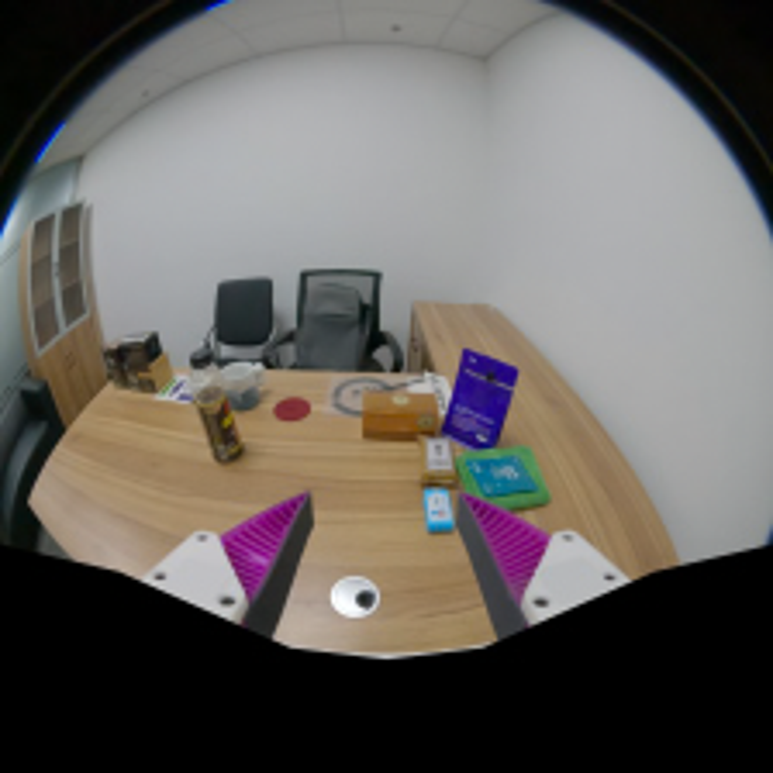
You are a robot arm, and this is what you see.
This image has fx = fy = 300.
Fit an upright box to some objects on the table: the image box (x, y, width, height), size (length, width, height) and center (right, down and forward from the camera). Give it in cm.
1. blue and white box: [424, 487, 32, 44], [7.8, 4.5, 2.3], [8.7, 20.8, 47.0] cm
2. brown small box: [418, 435, 41, 52], [11.4, 6.8, 3.4], [9.4, 14.3, 56.1] cm

